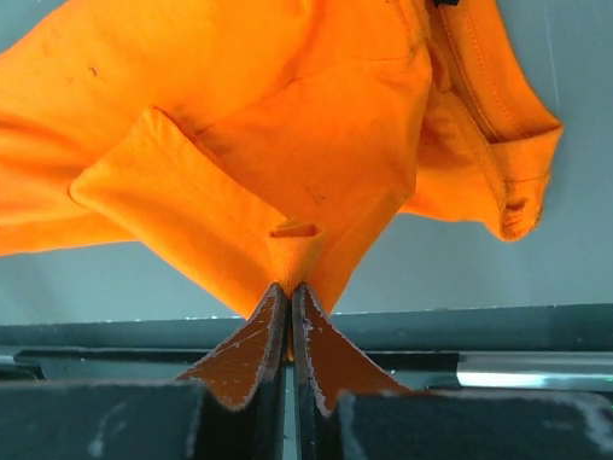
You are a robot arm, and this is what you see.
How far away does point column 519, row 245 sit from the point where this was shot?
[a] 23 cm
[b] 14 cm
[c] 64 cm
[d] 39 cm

a

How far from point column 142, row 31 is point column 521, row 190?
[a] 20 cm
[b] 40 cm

a

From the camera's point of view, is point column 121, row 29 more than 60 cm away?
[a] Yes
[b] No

b

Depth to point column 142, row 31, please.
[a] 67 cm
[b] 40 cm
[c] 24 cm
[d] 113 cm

c

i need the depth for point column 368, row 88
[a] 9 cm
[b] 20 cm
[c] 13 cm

b

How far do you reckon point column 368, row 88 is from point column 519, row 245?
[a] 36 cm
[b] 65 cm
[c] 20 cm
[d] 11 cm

d

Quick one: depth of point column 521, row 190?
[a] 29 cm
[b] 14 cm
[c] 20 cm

c

